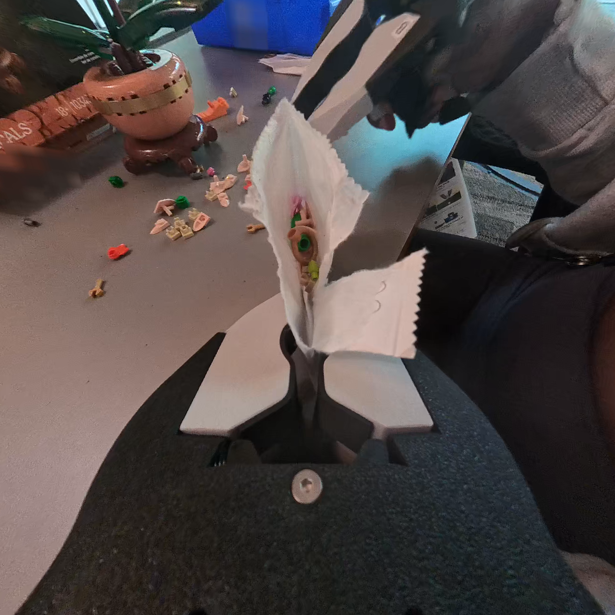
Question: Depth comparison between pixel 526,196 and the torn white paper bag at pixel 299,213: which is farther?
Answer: Pixel 526,196.

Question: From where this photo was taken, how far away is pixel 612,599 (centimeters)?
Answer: 12.2 cm.

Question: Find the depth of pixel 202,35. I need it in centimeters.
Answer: 44.3 cm.

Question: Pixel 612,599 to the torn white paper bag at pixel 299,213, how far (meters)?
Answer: 0.229 m.

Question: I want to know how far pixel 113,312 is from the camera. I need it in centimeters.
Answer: 17.1 cm.

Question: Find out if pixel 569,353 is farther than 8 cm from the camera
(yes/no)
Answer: Yes.

